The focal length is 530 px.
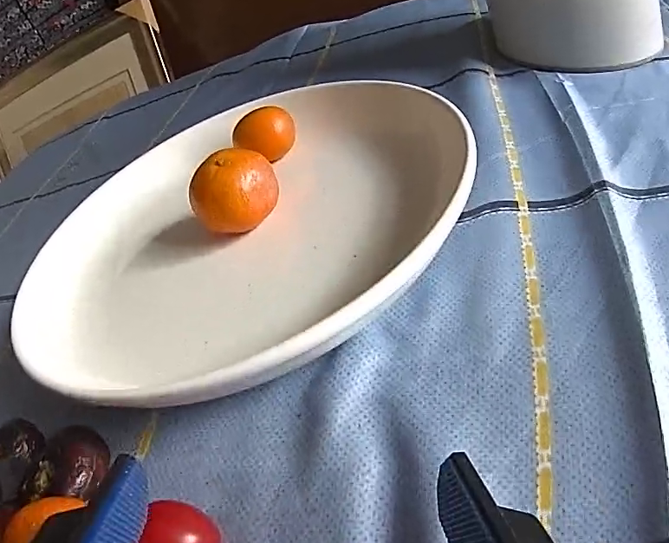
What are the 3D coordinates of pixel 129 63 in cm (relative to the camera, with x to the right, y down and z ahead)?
(-47.8, -50.9, 114.5)

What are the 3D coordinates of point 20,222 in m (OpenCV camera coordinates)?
(-0.317, -0.057, 0.476)

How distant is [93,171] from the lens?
0.495 metres

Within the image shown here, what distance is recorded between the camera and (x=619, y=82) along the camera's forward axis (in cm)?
30.8

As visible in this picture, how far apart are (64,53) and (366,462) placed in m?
1.375

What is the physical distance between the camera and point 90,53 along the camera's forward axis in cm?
113.9

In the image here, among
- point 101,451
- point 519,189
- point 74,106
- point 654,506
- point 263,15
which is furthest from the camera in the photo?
point 74,106

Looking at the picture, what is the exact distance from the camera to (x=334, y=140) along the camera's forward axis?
33.1cm

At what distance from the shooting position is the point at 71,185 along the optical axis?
494 millimetres

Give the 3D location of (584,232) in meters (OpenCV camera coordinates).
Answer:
(0.109, -0.019, 0.216)

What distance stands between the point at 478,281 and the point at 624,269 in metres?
0.061

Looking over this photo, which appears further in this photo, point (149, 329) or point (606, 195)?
point (149, 329)

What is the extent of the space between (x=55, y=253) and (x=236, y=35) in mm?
999

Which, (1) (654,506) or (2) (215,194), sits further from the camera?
(2) (215,194)

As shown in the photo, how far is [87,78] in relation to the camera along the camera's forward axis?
3.854 ft

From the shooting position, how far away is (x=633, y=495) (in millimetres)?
129

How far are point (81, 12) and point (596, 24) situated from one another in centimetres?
135.0

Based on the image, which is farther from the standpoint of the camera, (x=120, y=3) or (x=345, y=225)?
(x=120, y=3)

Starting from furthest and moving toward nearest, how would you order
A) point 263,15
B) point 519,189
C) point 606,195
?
point 263,15
point 519,189
point 606,195

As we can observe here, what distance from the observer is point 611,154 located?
0.818 ft

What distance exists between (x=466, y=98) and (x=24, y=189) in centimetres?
49.7

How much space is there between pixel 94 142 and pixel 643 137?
21.96 inches

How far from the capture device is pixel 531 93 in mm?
324
